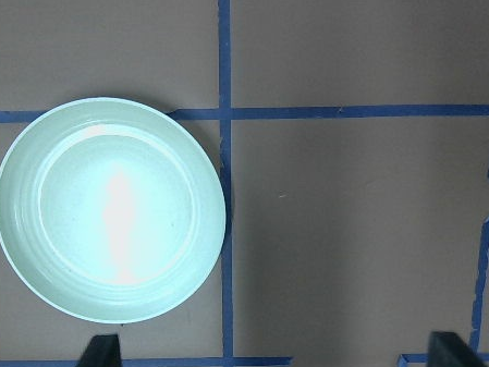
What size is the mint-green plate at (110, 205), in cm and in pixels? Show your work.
Real size: about 19.9 cm
Edges: (26, 128), (191, 293)
Apparent size = sqrt((191 - 26)^2 + (293 - 128)^2) = 233 px
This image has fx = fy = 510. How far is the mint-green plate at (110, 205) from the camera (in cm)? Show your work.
Distance = focal length * real size / apparent size = 510 * 19.9 / 233 = 43.6 cm
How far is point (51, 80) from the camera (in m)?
0.432
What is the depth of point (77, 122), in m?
0.428
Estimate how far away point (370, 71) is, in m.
0.433
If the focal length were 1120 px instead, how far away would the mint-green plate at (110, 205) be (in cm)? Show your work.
Distance = focal length * real size / apparent size = 1120 * 19.9 / 233 = 95.7 cm
